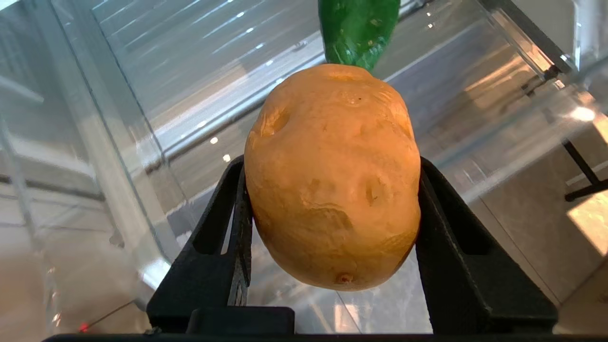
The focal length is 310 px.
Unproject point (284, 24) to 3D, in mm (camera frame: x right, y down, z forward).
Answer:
(-21, -155, 324)

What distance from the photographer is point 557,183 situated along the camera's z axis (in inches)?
42.53

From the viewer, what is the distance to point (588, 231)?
1034mm

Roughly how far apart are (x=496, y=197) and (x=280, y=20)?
1071mm

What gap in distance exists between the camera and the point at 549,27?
0.312 meters

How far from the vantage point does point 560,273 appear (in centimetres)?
101.1

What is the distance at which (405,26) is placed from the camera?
1.267ft

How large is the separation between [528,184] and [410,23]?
3.256ft

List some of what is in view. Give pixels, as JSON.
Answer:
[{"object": "drawer floor", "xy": [189, 95]}, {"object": "pepper", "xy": [358, 29]}, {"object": "potato", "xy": [332, 175]}]

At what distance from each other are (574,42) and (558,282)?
3.383 ft

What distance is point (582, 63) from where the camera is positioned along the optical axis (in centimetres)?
30.3

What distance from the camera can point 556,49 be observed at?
1.040 feet

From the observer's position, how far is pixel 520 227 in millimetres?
1057

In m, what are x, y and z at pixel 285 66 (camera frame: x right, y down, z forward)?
(-0.021, -0.115, 0.336)
